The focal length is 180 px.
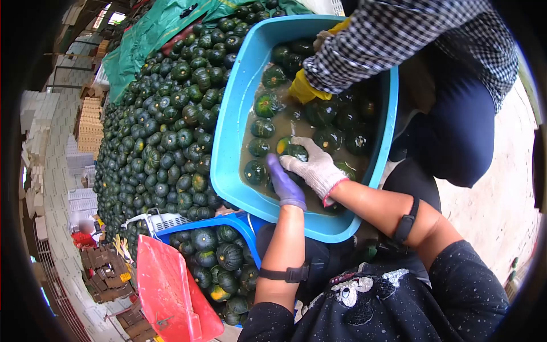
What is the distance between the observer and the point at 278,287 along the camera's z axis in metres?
0.289

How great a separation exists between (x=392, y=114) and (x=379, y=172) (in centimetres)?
13.1

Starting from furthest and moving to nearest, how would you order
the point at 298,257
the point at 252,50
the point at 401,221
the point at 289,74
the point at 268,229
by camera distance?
the point at 289,74 → the point at 252,50 → the point at 268,229 → the point at 298,257 → the point at 401,221

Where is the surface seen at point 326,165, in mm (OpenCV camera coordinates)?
(93, -4, 341)

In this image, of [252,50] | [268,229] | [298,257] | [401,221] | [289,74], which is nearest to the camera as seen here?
[401,221]

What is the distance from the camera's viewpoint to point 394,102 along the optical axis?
0.305 metres

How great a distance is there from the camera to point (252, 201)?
499mm

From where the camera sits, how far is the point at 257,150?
57.1 cm

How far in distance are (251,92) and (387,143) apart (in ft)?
1.477

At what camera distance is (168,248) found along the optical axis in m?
0.458

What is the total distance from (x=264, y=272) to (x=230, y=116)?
1.467ft

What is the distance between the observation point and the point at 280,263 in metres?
0.318

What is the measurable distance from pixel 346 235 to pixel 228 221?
12.21 inches

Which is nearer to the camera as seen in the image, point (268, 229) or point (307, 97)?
point (268, 229)

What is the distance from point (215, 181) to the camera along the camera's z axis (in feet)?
1.691

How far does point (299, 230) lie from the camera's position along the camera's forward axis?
1.197 feet

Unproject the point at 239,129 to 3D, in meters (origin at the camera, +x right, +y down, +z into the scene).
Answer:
(-0.133, -0.132, 0.575)

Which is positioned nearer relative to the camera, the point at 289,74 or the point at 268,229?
the point at 268,229

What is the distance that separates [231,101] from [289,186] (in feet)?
1.055

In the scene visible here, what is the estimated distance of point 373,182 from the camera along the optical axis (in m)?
0.339

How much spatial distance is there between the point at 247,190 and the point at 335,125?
1.105 feet

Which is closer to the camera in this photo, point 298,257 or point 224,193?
point 298,257

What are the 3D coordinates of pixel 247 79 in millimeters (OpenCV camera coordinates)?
(-106, -293, 519)
